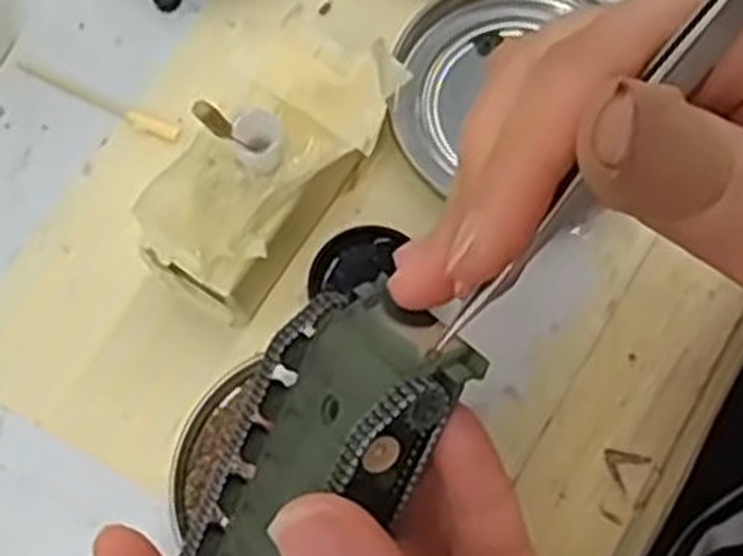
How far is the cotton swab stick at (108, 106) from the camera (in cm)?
30.9
